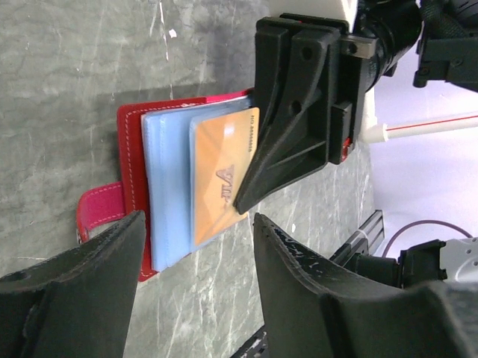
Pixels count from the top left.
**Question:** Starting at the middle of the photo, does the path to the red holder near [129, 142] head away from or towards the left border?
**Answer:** towards

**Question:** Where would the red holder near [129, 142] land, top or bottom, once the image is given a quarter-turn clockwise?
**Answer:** top

